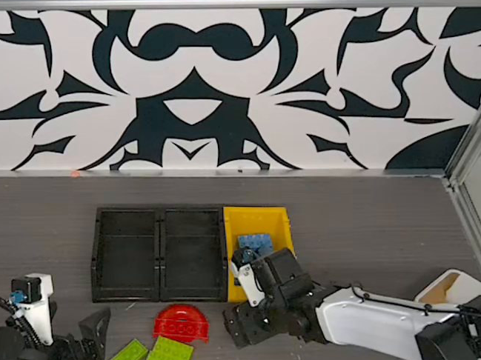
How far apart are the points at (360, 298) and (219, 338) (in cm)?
36.3
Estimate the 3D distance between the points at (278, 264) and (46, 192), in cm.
61.5
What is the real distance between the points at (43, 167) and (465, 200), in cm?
96.0
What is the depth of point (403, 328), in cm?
57.9
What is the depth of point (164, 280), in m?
0.996
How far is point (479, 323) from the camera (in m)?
0.565
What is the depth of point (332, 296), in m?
0.709
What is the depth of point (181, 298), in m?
1.006
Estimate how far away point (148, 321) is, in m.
1.004
